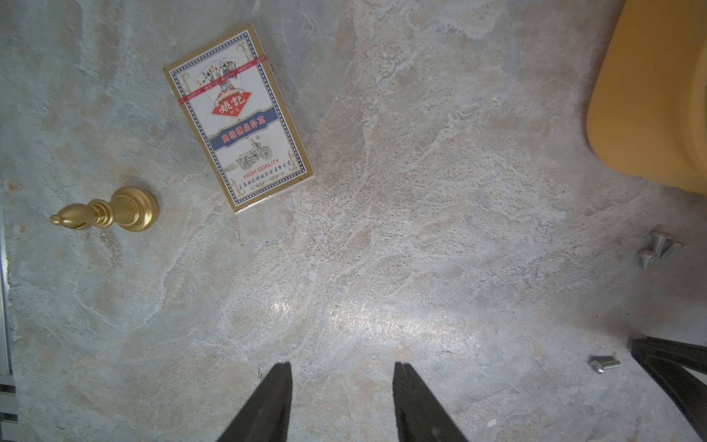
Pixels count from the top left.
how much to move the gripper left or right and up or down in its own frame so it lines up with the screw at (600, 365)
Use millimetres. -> right by 211mm / down by 99mm
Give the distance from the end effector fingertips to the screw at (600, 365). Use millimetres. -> 243mm
